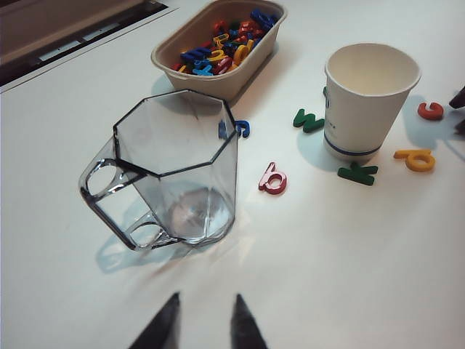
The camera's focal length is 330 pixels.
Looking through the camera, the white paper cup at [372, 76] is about 29.9 cm away.
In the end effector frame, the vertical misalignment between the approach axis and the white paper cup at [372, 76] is 1.2 cm up.
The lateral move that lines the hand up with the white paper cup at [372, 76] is 12.8 cm right.
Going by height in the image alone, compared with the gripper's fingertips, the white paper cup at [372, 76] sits higher.
